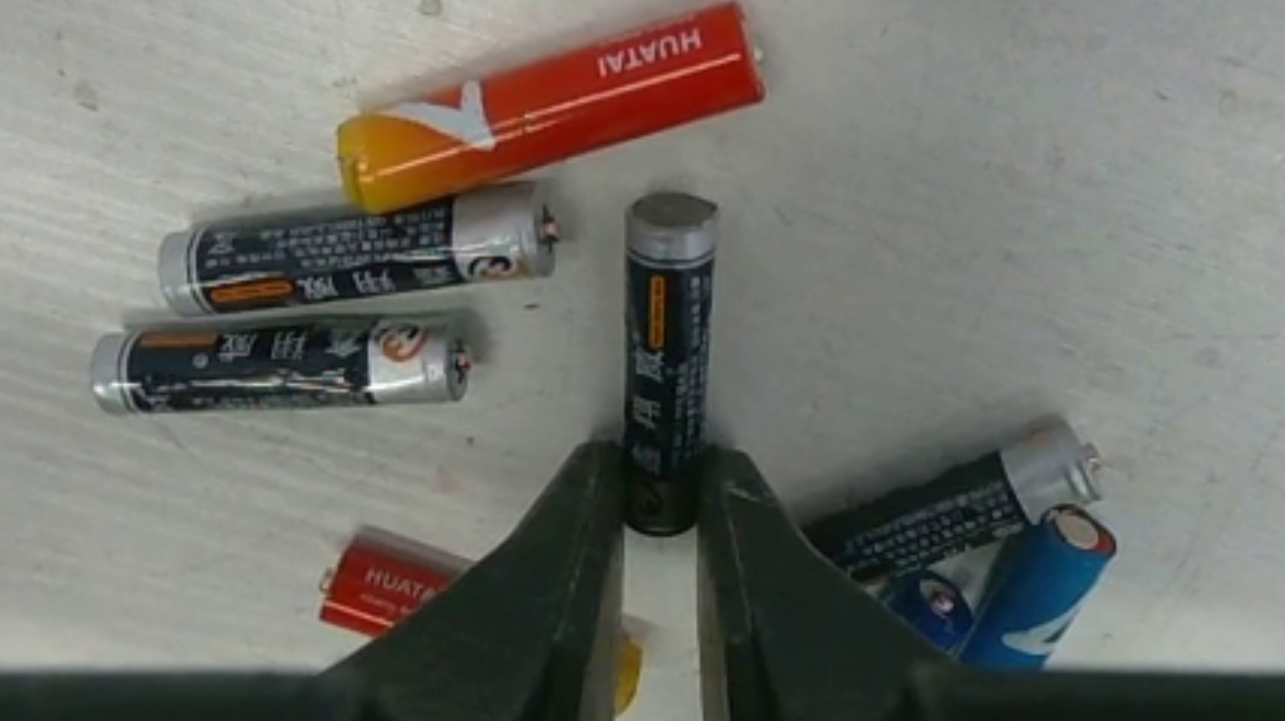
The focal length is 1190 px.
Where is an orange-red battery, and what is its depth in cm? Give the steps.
Position in the image: (553, 104)
Edges: (343, 171), (756, 47)
Size in the image = sqrt((756 - 343)^2 + (171 - 47)^2) = 431 px
True size ≈ 4.3 cm
Depth = focal length * true size / size in the image = 1190 * 4.3 / 431 = 11.9 cm
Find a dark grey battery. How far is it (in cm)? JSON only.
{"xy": [668, 342], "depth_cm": 13.0}
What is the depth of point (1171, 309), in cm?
13.4
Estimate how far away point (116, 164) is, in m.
0.130
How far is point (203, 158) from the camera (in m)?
0.129
